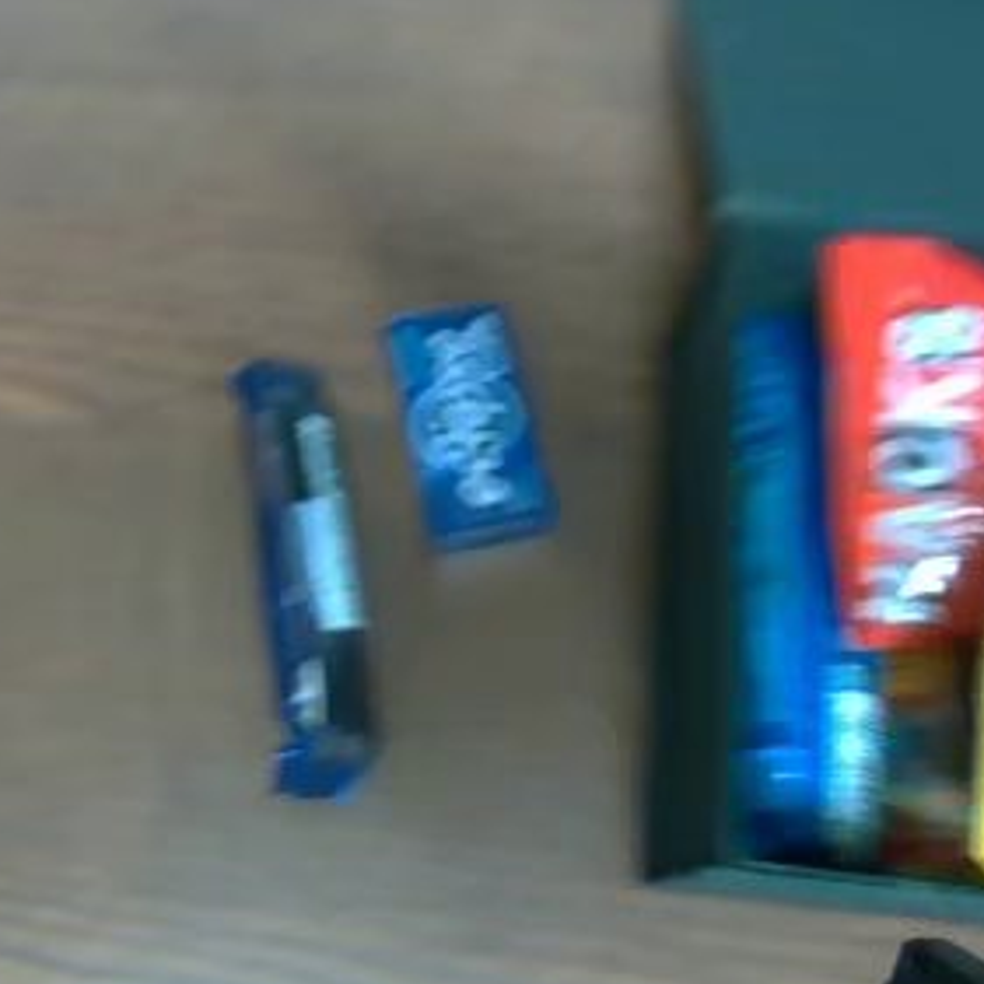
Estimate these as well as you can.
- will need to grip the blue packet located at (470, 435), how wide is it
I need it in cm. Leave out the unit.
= 4.0
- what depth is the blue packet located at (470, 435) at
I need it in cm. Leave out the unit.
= 35.7
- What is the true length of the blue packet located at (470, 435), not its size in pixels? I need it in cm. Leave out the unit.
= 7.9
